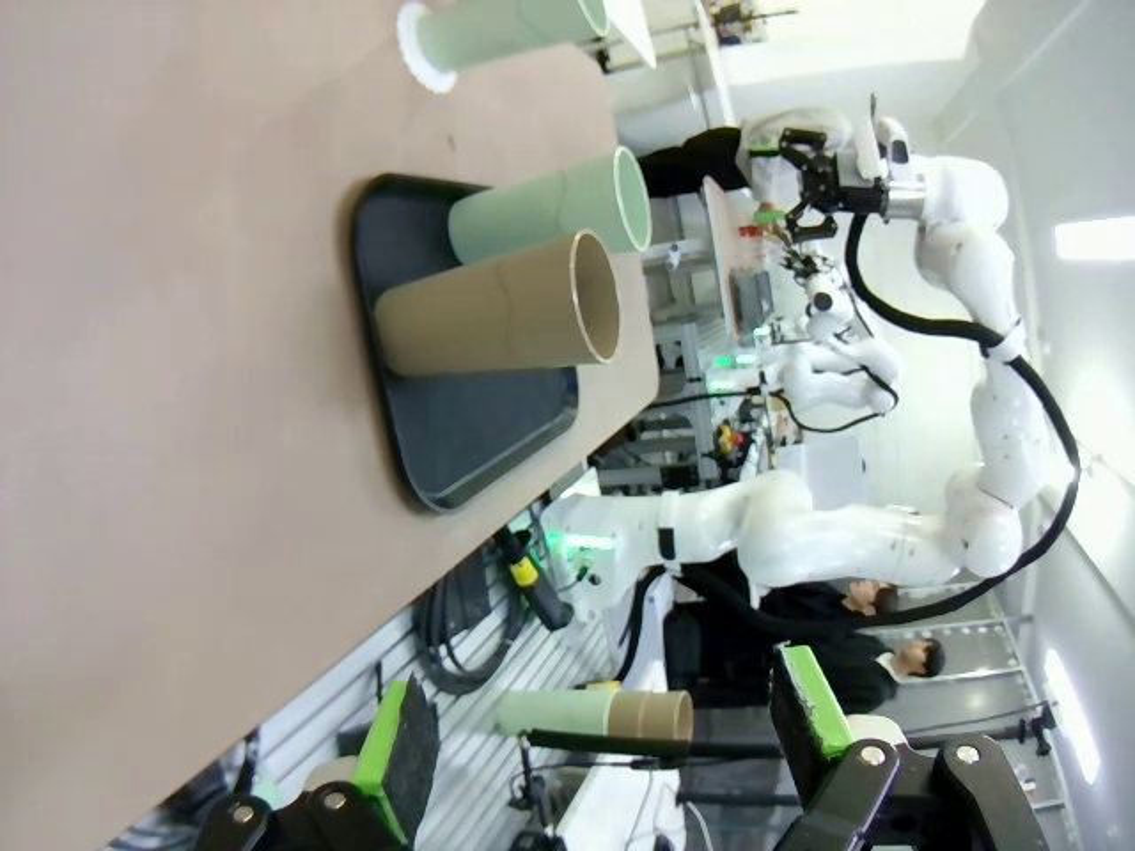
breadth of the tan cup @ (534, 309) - 2.8 inches
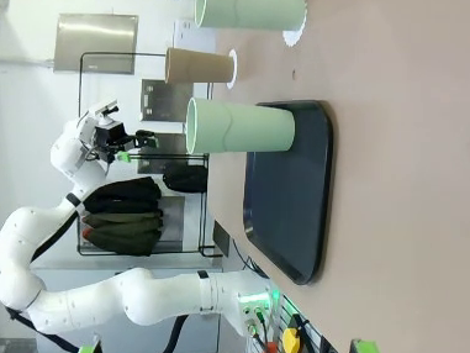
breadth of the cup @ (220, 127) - 2.8 inches
